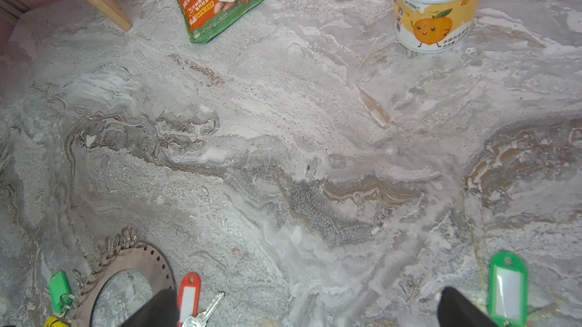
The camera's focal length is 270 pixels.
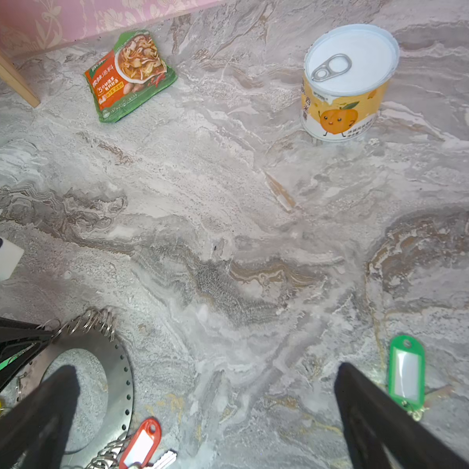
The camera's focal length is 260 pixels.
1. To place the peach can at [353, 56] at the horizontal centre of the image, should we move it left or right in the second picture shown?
left
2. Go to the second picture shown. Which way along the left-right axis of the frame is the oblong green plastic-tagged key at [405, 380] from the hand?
right
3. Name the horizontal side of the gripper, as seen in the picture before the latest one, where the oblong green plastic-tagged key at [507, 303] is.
right
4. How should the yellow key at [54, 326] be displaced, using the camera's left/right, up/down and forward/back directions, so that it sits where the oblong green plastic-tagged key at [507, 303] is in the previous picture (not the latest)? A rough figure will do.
right 43cm, up 9cm and back 12cm
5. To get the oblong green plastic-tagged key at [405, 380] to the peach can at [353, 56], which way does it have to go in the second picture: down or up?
up
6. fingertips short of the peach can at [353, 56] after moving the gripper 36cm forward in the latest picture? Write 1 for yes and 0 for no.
0
